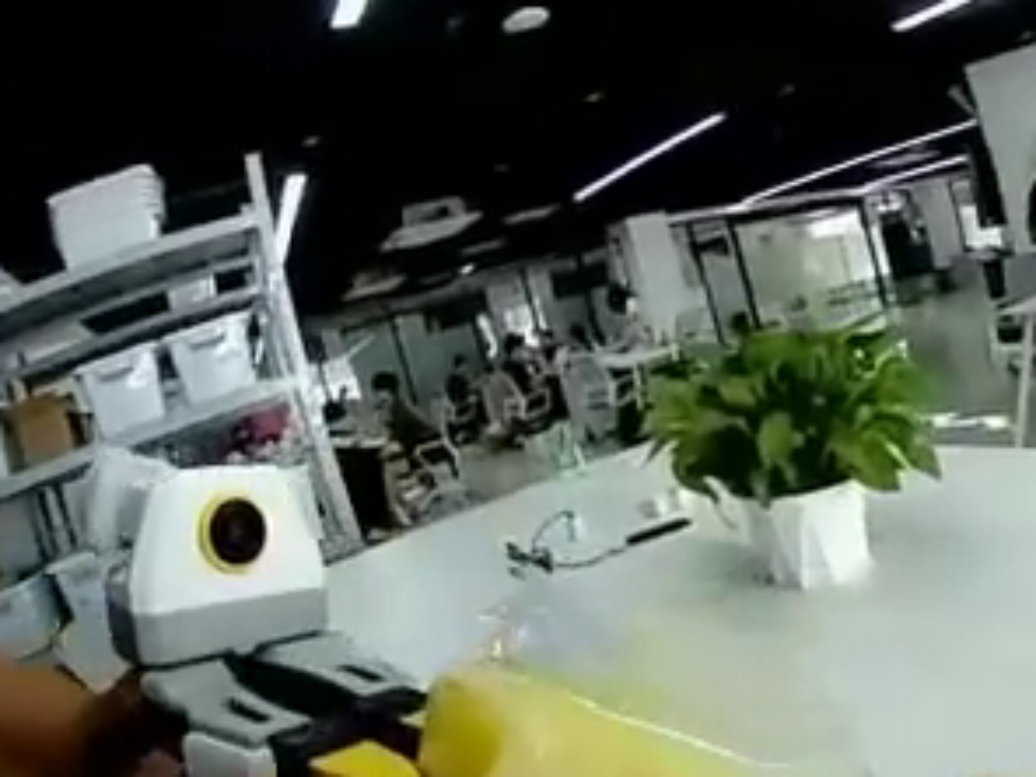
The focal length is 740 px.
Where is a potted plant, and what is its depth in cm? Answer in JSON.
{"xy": [792, 421], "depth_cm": 81.8}
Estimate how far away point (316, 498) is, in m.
2.075
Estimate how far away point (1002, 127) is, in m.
4.386
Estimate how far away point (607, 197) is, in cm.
590.6
